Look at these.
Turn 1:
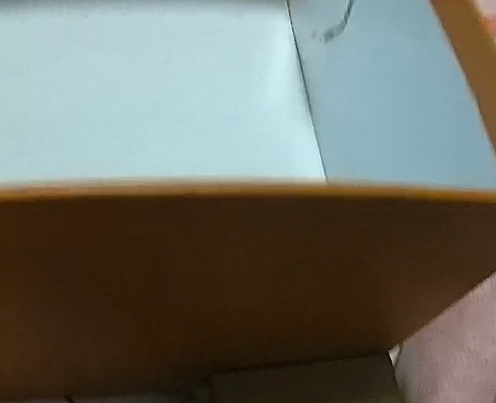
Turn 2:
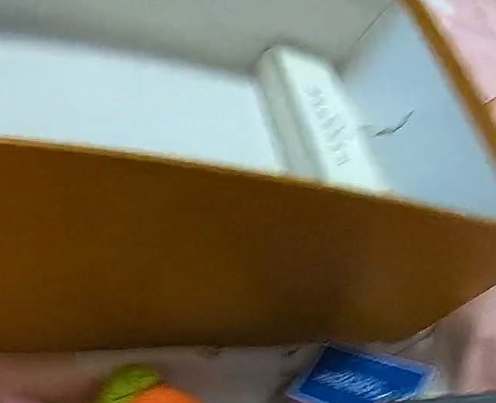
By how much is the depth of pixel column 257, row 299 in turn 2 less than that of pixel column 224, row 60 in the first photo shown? 5.1 cm.
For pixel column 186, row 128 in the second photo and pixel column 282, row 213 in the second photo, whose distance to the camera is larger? Pixel column 186, row 128 in the second photo.
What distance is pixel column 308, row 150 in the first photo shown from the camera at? Around 24.8 cm.
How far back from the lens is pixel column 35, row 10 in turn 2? Around 31.3 cm.
